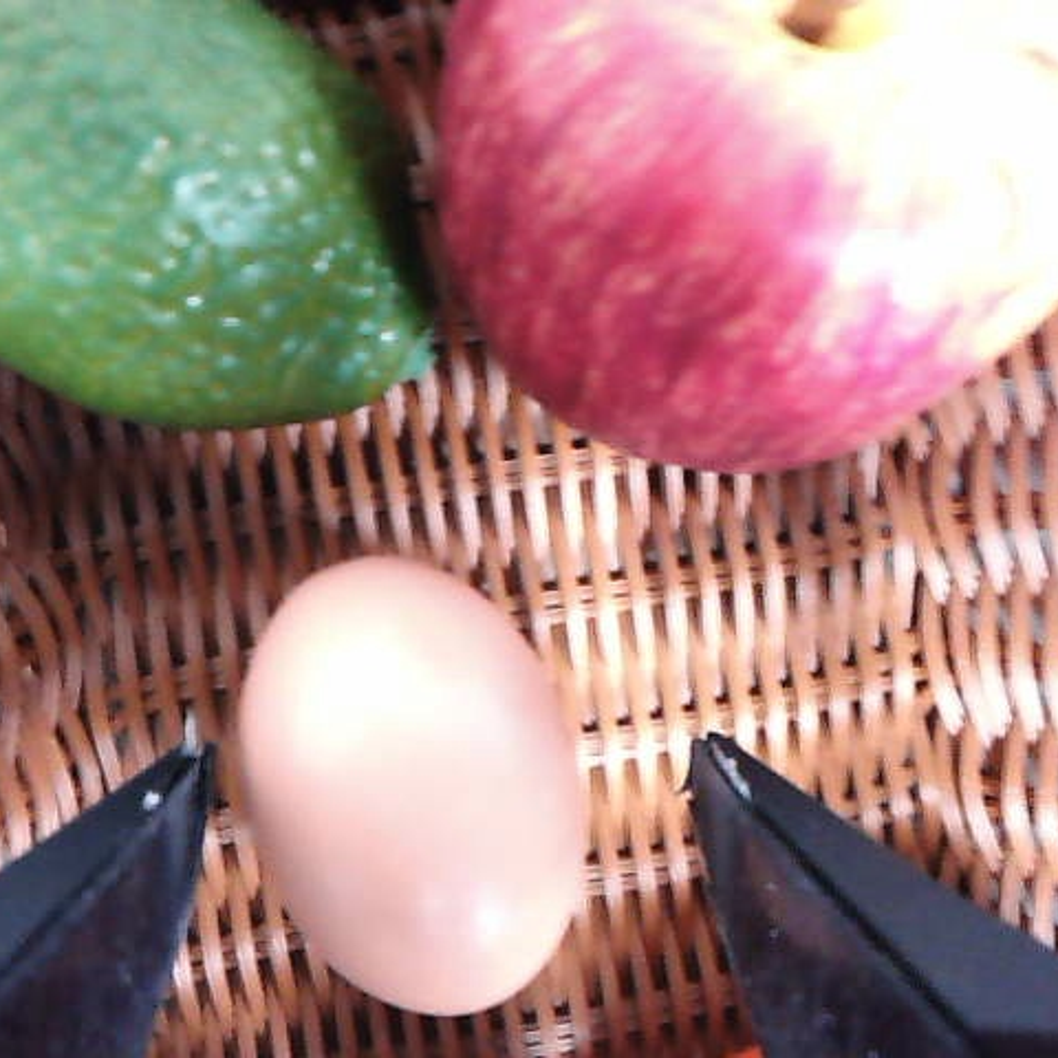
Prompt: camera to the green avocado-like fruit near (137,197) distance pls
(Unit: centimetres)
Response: 9.9 centimetres

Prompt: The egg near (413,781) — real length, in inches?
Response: 2.3 inches

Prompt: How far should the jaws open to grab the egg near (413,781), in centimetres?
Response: 4.1 centimetres

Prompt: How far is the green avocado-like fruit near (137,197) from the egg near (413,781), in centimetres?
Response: 7.0 centimetres

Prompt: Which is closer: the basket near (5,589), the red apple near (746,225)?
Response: the red apple

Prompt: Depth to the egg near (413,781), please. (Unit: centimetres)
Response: 11.7 centimetres

